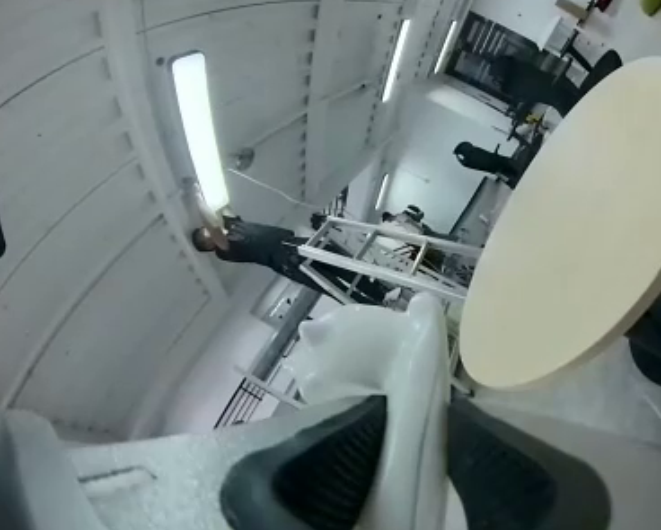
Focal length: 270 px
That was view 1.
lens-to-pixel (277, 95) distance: 241 cm
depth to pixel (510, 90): 138 cm
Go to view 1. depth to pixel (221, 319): 326 cm
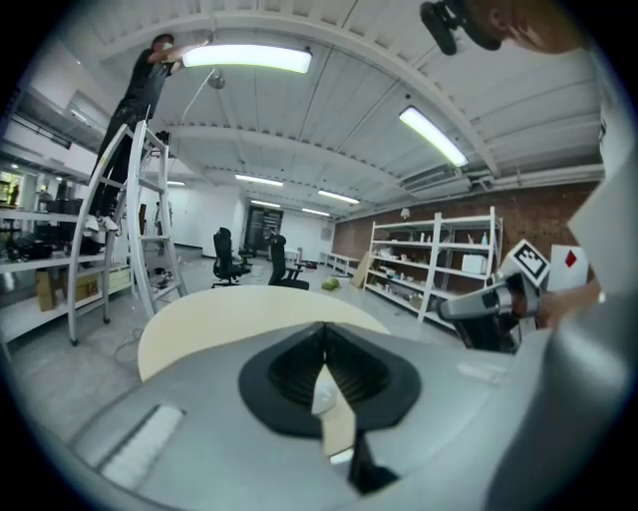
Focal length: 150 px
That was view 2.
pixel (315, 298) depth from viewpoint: 91 cm
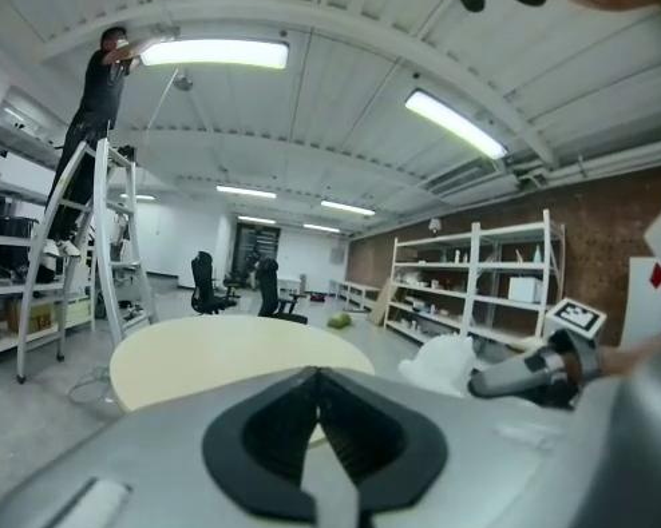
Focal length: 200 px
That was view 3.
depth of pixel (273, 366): 61 cm
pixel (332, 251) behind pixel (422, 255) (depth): 142 cm
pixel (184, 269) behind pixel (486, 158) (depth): 253 cm
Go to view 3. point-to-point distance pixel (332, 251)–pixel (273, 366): 497 cm
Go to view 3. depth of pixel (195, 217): 426 cm
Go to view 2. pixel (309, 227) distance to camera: 527 cm
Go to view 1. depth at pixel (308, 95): 276 cm
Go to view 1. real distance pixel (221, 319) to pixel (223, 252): 150 cm
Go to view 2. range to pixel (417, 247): 308 cm
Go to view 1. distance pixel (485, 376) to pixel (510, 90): 190 cm
